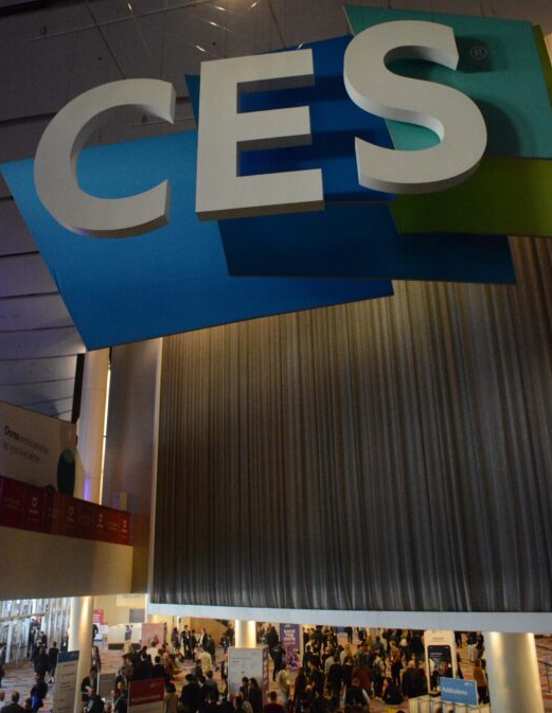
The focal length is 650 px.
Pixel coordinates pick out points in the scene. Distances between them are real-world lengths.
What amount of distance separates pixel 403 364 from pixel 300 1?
4.66 m

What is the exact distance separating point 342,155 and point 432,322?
5035 mm

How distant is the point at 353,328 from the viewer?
9.74 m

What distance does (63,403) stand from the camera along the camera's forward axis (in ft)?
76.6

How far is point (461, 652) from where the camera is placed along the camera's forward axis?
56.8 ft

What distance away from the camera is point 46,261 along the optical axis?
6658 millimetres

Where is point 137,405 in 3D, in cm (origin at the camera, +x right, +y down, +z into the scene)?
(-299, 105, 1394)

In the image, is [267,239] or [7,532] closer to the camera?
[267,239]

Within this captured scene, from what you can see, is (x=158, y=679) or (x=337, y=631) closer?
(x=158, y=679)

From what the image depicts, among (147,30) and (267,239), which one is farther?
(147,30)

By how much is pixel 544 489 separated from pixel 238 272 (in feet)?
14.7

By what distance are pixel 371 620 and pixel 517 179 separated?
6006mm

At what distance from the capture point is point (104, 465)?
1385cm

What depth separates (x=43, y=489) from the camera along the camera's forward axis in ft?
30.4

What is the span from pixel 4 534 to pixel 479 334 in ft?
21.2

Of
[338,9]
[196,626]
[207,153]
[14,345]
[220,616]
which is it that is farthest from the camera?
[196,626]

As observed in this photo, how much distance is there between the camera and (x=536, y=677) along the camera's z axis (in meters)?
7.10

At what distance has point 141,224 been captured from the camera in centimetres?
318

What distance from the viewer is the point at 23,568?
848cm

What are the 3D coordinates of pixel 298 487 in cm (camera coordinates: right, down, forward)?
(34, 199, 979)

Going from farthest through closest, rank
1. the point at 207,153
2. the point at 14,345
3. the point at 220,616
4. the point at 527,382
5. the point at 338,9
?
the point at 14,345, the point at 220,616, the point at 527,382, the point at 338,9, the point at 207,153

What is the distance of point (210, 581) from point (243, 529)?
1.08 metres

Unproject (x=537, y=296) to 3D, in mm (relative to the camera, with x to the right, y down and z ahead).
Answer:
(3138, -724, 7758)
